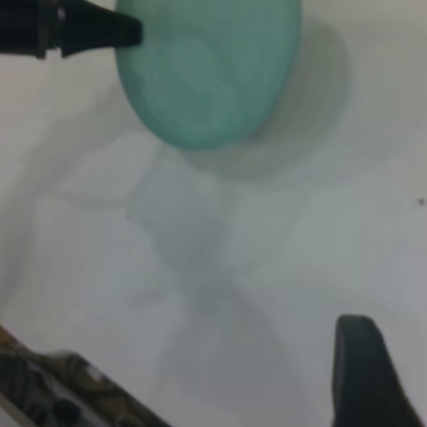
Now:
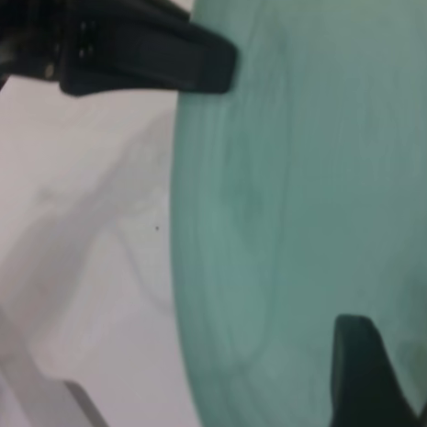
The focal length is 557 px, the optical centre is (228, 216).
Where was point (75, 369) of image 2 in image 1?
[66, 342]
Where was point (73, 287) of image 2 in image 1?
[52, 278]
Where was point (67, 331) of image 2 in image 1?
[52, 313]
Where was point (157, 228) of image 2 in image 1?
[127, 218]
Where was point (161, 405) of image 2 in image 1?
[151, 349]
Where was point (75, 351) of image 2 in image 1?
[63, 327]
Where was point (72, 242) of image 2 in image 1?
[45, 242]
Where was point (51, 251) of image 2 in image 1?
[25, 253]
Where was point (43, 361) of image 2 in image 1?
[32, 343]
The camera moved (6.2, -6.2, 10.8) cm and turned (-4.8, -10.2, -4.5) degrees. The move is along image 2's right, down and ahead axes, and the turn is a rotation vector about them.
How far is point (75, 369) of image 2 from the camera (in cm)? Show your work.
Same point in image 1: (66, 342)
Lens distortion: small
Corrected for the turn = (66, 342) rotated by (4.8, 10.2, 4.5) degrees = (164, 282)
Disparity in x = 164 - 75 = 89 px
Pixels from centre = 164 - 228 = -64 px
Depth = (focal length * move right - pixels from centre * move ahead) / disparity = (557 * 6.2 - (-64) * 10.8) / 89 = (3453.4 - (-691.2)) / 89 = 4144.6 / 89 = 46.6 cm
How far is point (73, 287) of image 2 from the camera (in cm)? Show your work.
Same point in image 1: (52, 278)
Lens distortion: small
Corrected for the turn = (52, 278) rotated by (4.8, 10.2, 4.5) degrees = (155, 220)
Disparity in x = 155 - 73 = 82 px
Pixels from centre = 155 - 228 = -73 px
Depth = (focal length * move right - pixels from centre * move ahead) / disparity = (557 * 6.2 - (-73) * 10.8) / 82 = (3453.4 - (-788.4)) / 82 = 4241.8 / 82 = 51.7 cm
